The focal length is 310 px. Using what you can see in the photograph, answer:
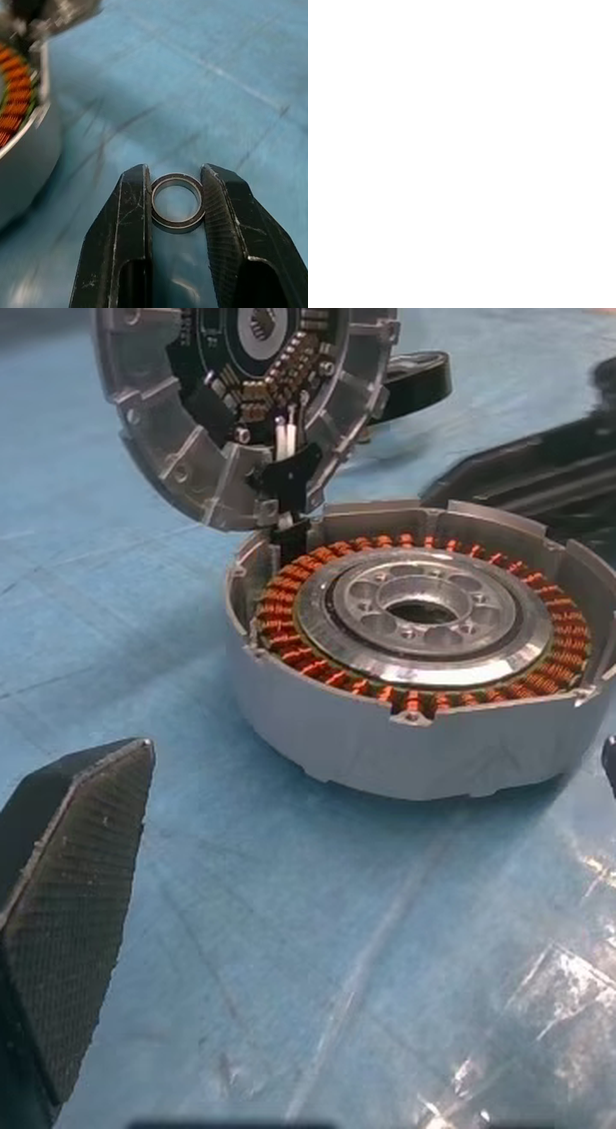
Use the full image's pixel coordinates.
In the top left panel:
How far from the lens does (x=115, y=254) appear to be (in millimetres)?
63

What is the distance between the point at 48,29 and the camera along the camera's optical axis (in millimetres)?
101

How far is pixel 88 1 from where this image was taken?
0.284 ft

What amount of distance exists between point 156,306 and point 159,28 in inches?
5.48

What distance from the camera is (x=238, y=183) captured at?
84 mm

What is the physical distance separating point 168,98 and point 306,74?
0.230 ft

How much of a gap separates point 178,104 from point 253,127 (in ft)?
0.10

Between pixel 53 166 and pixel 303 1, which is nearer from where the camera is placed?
pixel 53 166

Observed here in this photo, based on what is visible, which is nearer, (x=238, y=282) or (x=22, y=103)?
(x=238, y=282)

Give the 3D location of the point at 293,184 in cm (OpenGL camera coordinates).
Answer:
(4.9, -1.1, -10.9)

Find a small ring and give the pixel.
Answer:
[178, 201]

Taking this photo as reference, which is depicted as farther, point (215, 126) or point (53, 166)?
point (215, 126)

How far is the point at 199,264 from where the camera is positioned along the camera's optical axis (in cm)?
9.1

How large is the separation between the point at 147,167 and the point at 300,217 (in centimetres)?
5.2

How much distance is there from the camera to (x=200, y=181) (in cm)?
10.8

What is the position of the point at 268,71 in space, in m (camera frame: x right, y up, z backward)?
(0.055, 0.040, -0.148)

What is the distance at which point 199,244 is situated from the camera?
0.10 metres

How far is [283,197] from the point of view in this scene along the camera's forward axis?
106 mm
